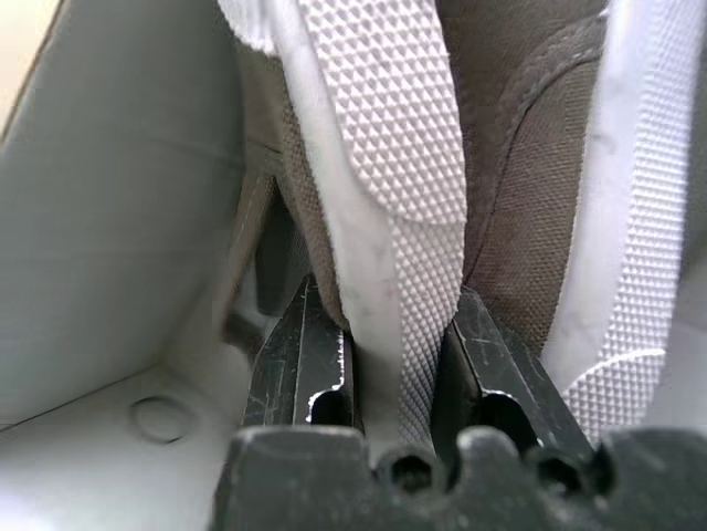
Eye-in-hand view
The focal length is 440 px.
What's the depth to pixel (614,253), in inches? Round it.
3 inches.
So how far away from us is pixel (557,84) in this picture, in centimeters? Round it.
8 centimeters.
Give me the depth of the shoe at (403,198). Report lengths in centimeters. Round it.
6 centimeters.
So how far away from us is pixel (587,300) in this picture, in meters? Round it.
0.07 meters.
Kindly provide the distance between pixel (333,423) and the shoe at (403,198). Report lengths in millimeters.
33 millimeters.
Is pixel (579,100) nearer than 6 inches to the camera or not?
Yes.
